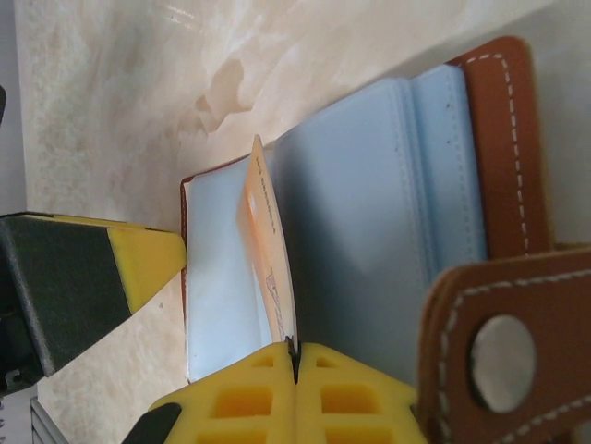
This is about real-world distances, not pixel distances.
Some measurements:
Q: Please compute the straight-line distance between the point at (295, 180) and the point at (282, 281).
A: about 3.4 centimeters
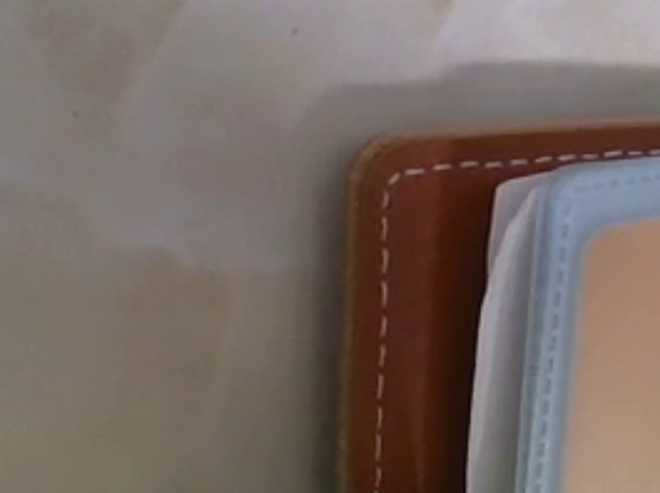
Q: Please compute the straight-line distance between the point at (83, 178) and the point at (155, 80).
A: about 1.0 centimeters
